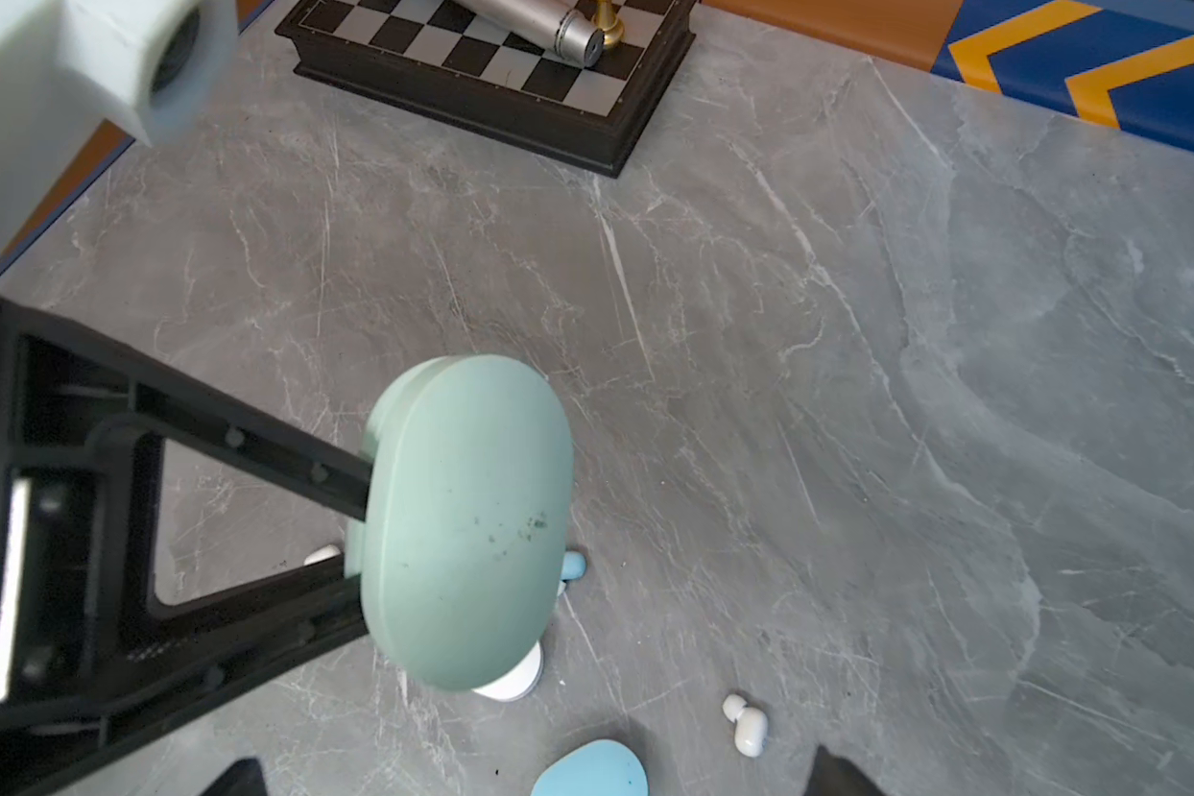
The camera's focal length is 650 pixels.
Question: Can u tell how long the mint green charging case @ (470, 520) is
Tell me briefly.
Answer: 62 millimeters.

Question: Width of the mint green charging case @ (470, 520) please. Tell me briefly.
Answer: 38 millimeters, roughly.

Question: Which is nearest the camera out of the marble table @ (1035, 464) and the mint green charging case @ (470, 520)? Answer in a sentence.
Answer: The nearer one is the mint green charging case.

